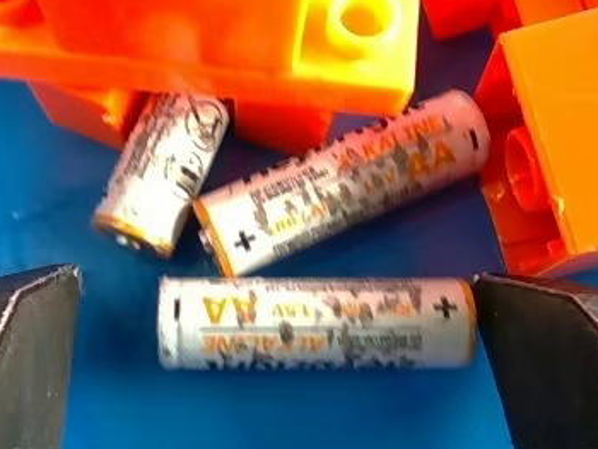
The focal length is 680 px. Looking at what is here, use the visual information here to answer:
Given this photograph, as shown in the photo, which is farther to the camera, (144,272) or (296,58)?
(144,272)

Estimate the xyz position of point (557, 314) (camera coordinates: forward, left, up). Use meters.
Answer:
(0.085, -0.031, -0.011)

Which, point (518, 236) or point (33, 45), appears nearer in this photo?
point (33, 45)

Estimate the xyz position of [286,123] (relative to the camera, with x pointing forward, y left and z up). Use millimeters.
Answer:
(111, 2, 16)

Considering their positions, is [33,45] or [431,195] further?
[431,195]

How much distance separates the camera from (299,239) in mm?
110

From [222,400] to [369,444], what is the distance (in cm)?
2.4

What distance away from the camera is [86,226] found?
0.366 ft

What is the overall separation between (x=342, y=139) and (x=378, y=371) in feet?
0.128

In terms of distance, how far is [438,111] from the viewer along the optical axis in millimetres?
114

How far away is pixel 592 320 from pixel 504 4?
0.064m

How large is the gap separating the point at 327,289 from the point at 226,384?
0.074 feet

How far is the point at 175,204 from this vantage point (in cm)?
10.5

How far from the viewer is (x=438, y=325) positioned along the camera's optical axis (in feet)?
0.342

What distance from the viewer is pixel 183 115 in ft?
0.351

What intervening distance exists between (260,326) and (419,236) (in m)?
0.035

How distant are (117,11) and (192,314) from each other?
4.4cm

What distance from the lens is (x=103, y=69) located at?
0.298 feet

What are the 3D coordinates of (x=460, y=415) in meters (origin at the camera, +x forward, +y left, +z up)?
(0.109, -0.026, -0.031)

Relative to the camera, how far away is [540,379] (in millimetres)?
89

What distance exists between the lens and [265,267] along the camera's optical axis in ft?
0.375
